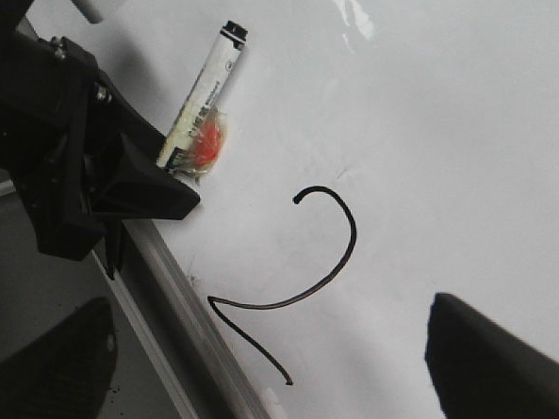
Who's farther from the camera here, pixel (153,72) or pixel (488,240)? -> My answer is pixel (153,72).
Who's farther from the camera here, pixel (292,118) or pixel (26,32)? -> My answer is pixel (26,32).
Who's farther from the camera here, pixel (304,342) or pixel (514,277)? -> My answer is pixel (304,342).
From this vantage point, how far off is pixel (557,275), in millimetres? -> Depth: 202 mm.
